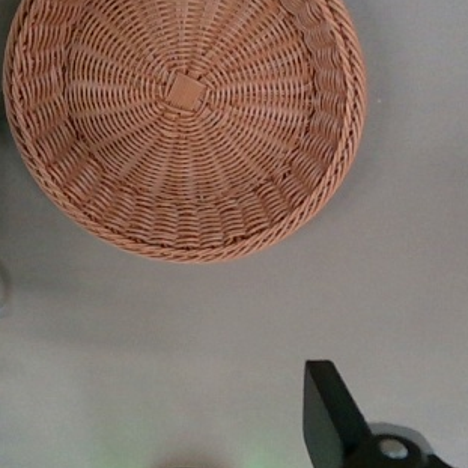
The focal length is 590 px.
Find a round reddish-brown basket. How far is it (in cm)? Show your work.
Position in the image: (185, 65)
Edges: (5, 85), (364, 85)
Span in pixels = 364 − 5 = 359 px
Real span ≈ 28.6 cm
Distance from the camera = focal length × real span ÷ span in pixels = 590 × 28.6 ÷ 359 = 47.0 cm
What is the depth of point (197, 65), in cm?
49.5
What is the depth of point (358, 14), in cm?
48.4
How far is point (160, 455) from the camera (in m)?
0.70
